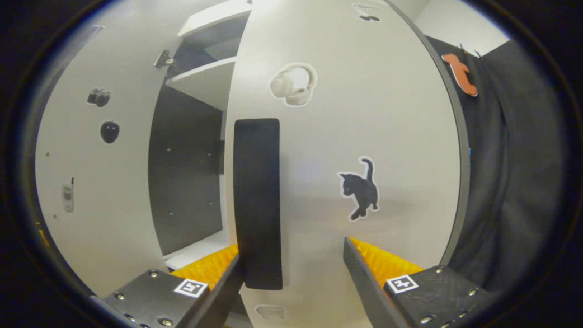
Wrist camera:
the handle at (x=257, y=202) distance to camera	5 in
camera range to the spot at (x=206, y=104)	18 in
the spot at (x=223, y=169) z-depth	21 in
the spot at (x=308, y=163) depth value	6 in
